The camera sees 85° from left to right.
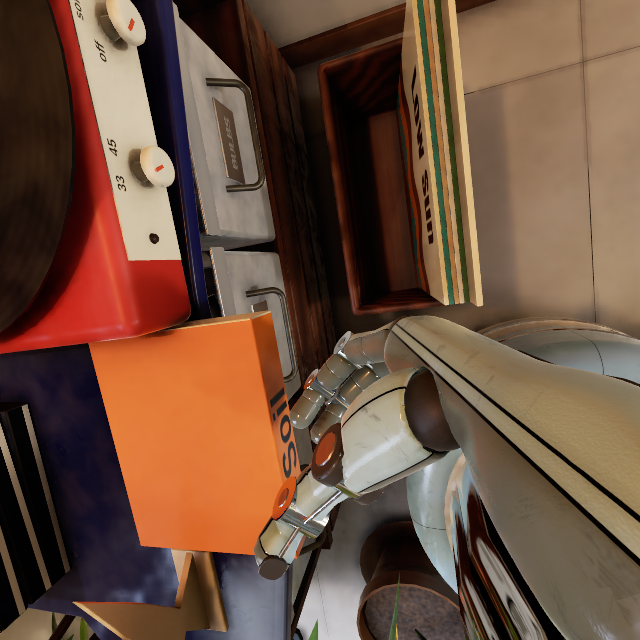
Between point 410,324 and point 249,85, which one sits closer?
point 410,324

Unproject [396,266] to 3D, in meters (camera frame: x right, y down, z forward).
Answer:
(0.148, -0.104, 0.674)

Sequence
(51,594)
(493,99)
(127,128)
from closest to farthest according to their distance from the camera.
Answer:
1. (127,128)
2. (51,594)
3. (493,99)

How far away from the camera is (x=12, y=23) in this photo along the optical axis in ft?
0.612

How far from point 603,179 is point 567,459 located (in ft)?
2.360

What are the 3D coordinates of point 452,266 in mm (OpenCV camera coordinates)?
(136, -55, 358)

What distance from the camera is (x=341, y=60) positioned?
1.518 feet

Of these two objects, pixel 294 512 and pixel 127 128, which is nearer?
pixel 294 512

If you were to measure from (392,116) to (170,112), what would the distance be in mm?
486

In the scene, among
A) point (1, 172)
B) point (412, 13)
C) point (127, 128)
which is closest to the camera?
point (1, 172)

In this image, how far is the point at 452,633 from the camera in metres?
0.645

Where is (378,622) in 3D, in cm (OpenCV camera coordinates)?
(11.5, 59.5, 68.3)

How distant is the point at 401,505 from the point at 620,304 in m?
0.579

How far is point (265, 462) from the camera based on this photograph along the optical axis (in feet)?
0.847

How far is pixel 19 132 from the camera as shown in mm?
198

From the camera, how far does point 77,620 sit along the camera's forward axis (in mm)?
690

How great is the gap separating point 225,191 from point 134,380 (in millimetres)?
206

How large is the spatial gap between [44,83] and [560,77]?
711 millimetres

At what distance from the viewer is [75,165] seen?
21.0 cm

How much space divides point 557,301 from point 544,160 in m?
0.244

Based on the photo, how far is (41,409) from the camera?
0.362 m

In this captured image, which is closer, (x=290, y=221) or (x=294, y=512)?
(x=294, y=512)

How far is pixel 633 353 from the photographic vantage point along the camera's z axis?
0.417 metres
